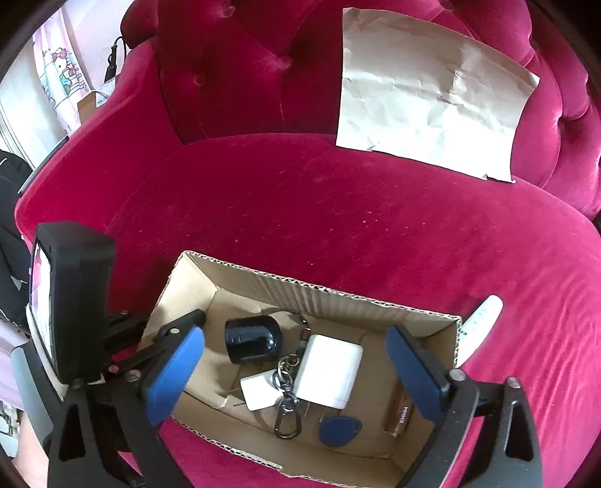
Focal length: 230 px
At which pixel can you see the carabiner, and how far away, in millimetres? -> (287, 417), 158mm
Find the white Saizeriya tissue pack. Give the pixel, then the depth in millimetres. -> not in frame
How much distance separates the camera from the blue fob (millimetres)? -> 140mm
